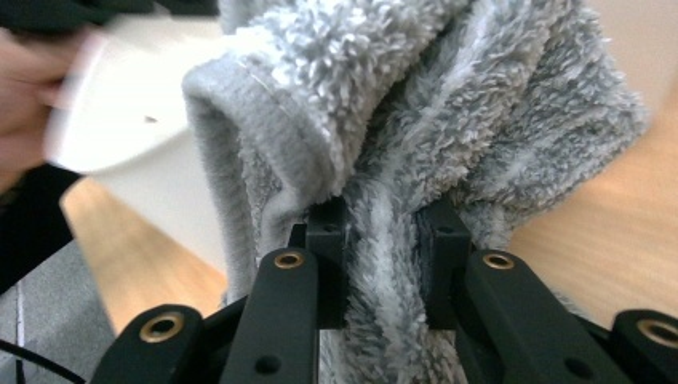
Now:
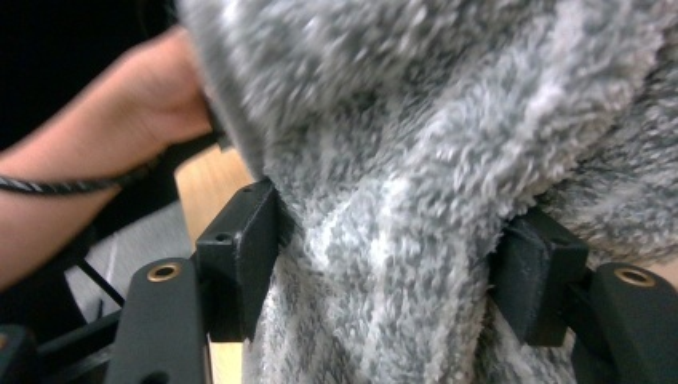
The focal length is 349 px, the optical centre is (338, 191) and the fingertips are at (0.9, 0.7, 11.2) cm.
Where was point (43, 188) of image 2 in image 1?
out of view
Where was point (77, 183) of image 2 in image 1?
out of view
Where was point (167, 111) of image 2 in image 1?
[7, 132]
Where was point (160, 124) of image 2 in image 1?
[3, 150]
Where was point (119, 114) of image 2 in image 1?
out of view
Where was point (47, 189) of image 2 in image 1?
out of view
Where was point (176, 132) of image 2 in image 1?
[25, 158]
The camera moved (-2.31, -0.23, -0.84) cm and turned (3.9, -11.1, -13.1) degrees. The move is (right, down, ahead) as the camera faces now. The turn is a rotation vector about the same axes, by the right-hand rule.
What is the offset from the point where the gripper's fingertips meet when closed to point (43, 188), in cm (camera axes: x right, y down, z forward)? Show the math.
In image 1: out of view, so can't triangulate
Depth by eye ≈ 24.1 cm
Right of the camera ≈ -20.6 cm
Down from the camera ≈ -0.3 cm
Offset = (right, down, depth) - fingertips = (-20.6, -0.3, 24.1) - (0.9, 0.7, 11.2) = (-21.5, -1.0, 12.9) cm
If I closed now, would that point be between the fingertips? no
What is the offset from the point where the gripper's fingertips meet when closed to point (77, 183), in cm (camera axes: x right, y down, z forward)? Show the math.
In image 1: out of view, so can't triangulate
Depth by eye ≈ 24.9 cm
Right of the camera ≈ -18.8 cm
Down from the camera ≈ -0.6 cm
Offset = (right, down, depth) - fingertips = (-18.8, -0.6, 24.9) - (0.9, 0.7, 11.2) = (-19.7, -1.3, 13.7) cm
If I closed now, would that point be between the fingertips? no
